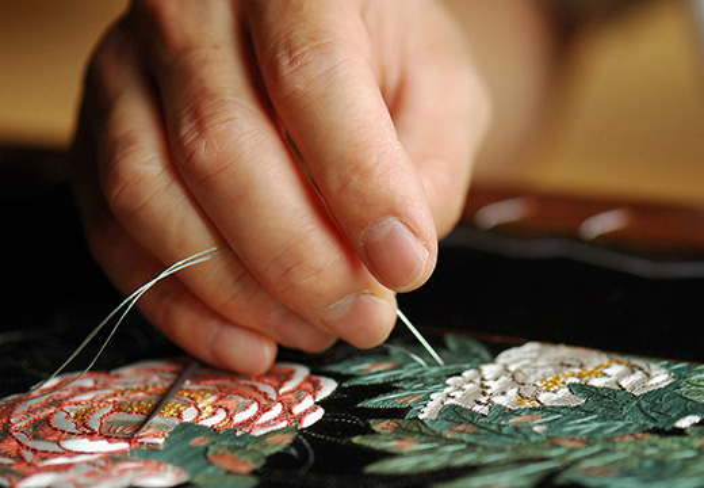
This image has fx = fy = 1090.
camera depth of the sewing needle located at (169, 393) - 19.2 centimeters
